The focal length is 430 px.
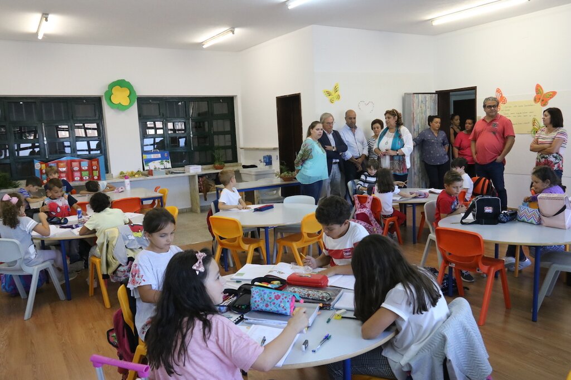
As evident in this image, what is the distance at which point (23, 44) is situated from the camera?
23.6ft

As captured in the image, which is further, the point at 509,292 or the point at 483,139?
the point at 483,139

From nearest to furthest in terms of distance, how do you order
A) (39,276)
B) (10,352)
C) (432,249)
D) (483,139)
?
(10,352), (39,276), (432,249), (483,139)

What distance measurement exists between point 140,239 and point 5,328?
1.33 m

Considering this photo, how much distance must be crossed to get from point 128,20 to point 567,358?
629 cm

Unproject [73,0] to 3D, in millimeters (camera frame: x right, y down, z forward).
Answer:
(-2501, -2238, 5102)

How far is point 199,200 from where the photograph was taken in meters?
8.58

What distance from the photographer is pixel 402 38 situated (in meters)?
7.99

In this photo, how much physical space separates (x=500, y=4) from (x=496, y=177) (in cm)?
251

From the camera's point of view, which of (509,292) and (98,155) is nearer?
(509,292)

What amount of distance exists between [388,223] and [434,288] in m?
3.33

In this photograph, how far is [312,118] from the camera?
23.4 ft

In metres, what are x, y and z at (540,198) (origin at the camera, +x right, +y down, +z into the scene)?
(2.01, 0.07, 3.41)

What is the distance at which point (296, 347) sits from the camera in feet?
5.60

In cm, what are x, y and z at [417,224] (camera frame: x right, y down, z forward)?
(204, 53, 666)

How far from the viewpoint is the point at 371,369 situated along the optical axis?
78.3 inches

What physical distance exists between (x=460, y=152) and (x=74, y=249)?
6.31 m

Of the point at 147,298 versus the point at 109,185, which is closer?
the point at 147,298

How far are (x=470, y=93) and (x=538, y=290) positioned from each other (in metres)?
7.82

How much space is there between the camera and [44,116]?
7.66 metres

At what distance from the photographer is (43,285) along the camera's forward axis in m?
4.79

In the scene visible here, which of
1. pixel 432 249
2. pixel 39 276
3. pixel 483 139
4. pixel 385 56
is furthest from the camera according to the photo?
pixel 385 56

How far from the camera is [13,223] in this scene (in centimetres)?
391
